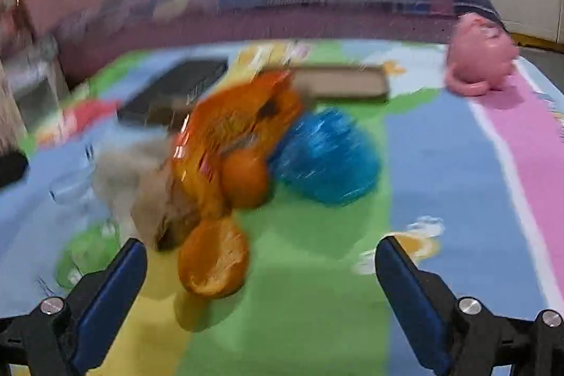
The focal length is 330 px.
Set the gripper width for the blue wad near x=327, y=157: how wide is it?
[A] 2.5 in
[B] 1.3 in
Answer: A
The orange wrapper near x=237, y=125 and the pink toy near x=481, y=56: which of them is farther from the lens?
[A] the pink toy
[B] the orange wrapper
Answer: A
distance from the peel near x=213, y=259 to the blue wad near x=327, y=157?
[A] 1.1 in
[B] 3.3 in
[C] 1.9 in
Answer: B
Which is farther from the spot the photo was taken from, the peel near x=213, y=259 or the blue wad near x=327, y=157?
[A] the blue wad
[B] the peel
Answer: A
